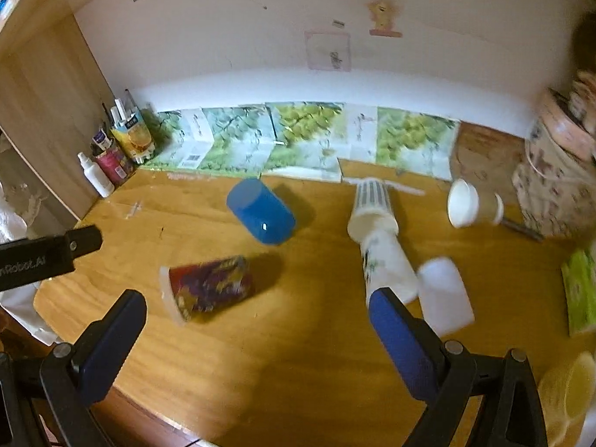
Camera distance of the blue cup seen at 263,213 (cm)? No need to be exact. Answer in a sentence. The blue cup seen at 263,213 lies at roughly 40 cm from the camera.
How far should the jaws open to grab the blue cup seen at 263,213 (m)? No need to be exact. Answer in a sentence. Edge to edge, the blue cup seen at 263,213 spans 0.07 m.
